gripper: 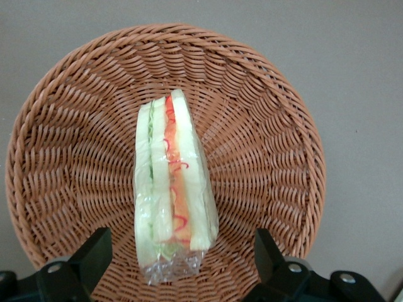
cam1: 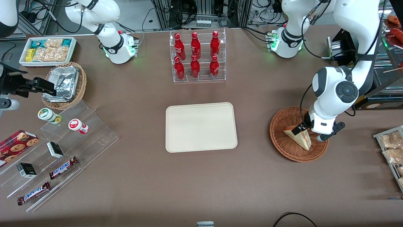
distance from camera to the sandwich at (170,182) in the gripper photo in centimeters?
Approximately 17 cm.
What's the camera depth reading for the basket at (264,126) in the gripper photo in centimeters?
Approximately 25 cm.
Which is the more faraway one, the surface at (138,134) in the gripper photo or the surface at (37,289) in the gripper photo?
The surface at (138,134) in the gripper photo.
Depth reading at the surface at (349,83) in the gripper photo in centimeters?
Approximately 27 cm.
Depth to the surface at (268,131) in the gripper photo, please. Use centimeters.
Approximately 25 cm.
